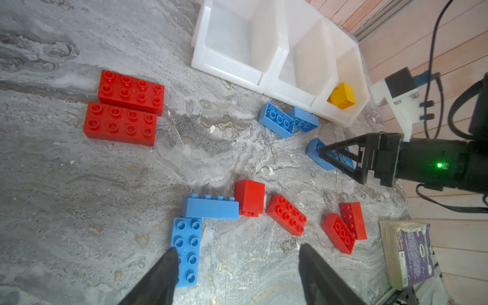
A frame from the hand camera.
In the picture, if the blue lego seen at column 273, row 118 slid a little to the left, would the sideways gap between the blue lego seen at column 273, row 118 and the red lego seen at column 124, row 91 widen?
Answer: no
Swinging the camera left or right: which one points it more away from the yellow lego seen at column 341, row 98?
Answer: left
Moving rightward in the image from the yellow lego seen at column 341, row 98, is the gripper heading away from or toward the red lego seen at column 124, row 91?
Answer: away from
